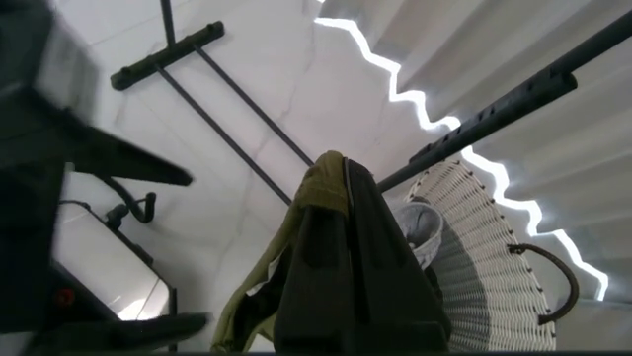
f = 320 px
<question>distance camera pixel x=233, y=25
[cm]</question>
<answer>113.5 centimeters</answer>
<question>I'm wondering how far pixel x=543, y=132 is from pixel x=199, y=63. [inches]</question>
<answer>45.9 inches</answer>
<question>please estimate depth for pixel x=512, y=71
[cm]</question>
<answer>98.4 centimeters</answer>
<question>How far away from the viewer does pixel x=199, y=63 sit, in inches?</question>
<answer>41.0 inches</answer>
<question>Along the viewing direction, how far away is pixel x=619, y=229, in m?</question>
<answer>1.099 meters</answer>
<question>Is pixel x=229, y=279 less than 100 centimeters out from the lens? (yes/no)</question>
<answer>yes</answer>
